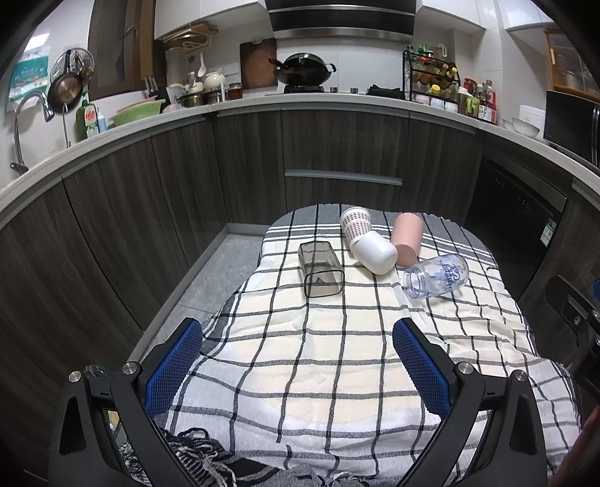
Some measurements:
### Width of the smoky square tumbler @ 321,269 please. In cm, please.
6.6 cm.

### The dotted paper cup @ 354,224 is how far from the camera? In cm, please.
47.0 cm.

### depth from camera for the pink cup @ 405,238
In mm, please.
422 mm.

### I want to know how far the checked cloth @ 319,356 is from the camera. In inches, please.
11.7 in.

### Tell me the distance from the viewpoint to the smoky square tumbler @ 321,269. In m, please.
0.369 m.

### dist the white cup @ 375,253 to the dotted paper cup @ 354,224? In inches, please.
3.6 in.

